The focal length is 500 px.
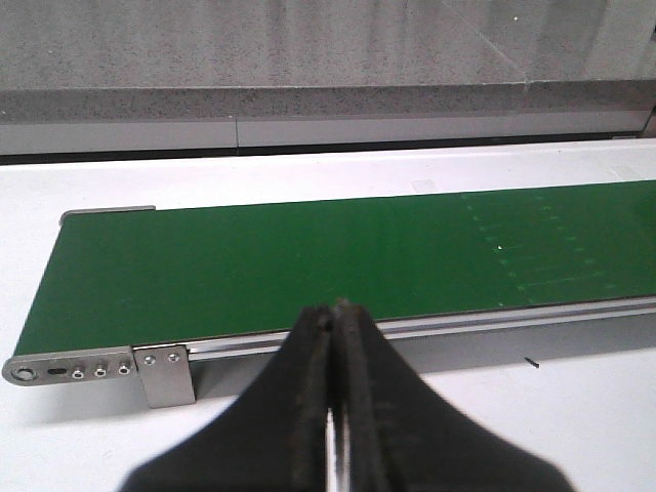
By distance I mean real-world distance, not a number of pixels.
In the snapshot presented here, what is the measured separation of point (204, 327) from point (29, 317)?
123mm

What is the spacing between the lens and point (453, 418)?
0.07 m

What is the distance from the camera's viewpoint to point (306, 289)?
38.8 centimetres

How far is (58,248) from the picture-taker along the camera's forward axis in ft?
1.35

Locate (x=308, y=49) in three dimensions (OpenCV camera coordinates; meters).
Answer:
(-0.029, -0.240, 0.696)

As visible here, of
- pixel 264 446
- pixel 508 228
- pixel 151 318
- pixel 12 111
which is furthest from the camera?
pixel 12 111

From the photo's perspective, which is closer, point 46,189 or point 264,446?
point 264,446

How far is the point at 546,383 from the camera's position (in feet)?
1.37

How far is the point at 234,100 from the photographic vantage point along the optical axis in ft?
1.99

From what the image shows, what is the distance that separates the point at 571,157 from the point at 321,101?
0.36 metres

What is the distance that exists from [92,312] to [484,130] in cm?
54.4

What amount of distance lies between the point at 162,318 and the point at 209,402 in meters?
0.08

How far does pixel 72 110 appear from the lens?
0.59 meters

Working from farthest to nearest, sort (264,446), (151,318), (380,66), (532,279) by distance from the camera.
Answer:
(380,66) > (532,279) > (151,318) > (264,446)

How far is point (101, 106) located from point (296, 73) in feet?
0.77

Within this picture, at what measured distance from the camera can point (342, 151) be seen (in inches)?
27.01

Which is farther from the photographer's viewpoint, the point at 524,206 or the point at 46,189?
the point at 46,189

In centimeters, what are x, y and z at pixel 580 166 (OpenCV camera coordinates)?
(33.7, -7.6, 67.9)

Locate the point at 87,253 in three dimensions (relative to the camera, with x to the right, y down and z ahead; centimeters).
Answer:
(-19.4, 2.5, 40.7)

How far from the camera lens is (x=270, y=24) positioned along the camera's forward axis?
76.9cm

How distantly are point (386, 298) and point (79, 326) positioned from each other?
0.723ft

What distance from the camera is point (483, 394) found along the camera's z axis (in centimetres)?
40.8

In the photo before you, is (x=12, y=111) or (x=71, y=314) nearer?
(x=71, y=314)
